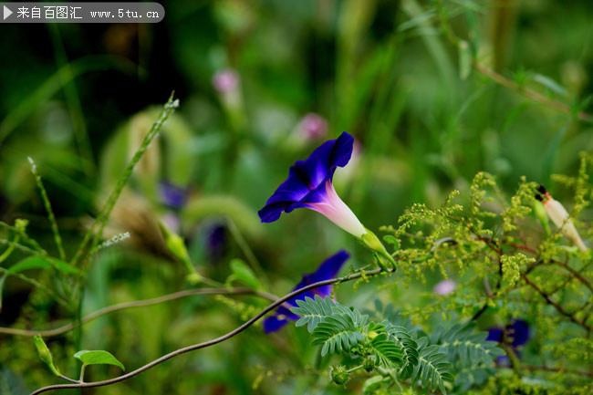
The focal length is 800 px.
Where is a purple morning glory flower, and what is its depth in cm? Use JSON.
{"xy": [316, 187], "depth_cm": 36.4}
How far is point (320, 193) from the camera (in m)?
0.359
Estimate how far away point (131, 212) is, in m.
0.527
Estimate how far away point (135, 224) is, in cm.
52.2
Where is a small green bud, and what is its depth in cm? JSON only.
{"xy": [176, 245], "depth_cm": 41.5}
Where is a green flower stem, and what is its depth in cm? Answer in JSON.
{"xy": [48, 211], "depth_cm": 38.5}
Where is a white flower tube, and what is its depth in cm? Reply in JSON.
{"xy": [562, 221], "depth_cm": 35.4}
